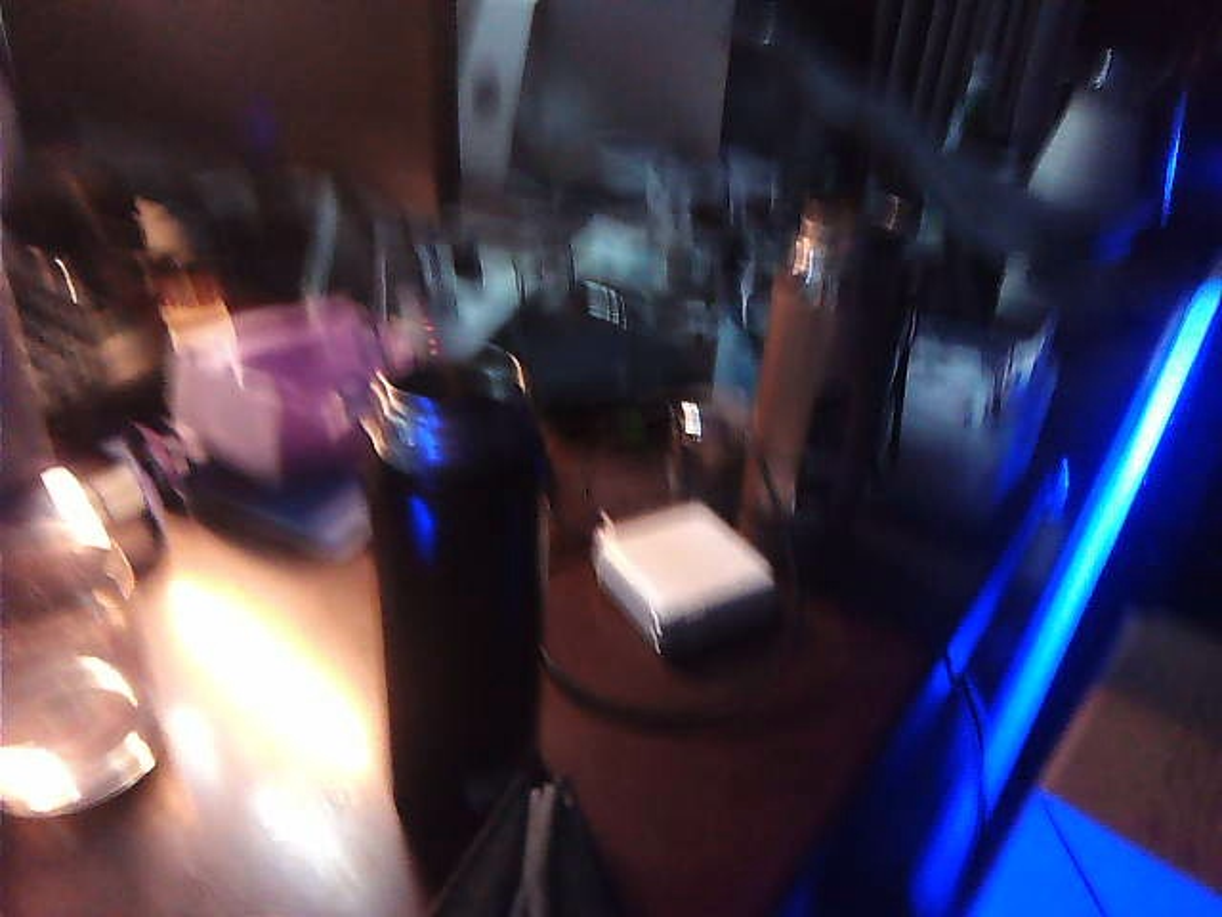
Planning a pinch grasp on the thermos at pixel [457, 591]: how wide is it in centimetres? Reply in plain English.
Somewhere near 5.9cm.
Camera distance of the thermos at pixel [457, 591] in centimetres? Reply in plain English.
About 30.5cm from the camera.
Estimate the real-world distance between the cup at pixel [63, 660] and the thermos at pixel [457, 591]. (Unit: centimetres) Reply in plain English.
16.7cm
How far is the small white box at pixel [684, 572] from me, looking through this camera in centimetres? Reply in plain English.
About 48.5cm from the camera.
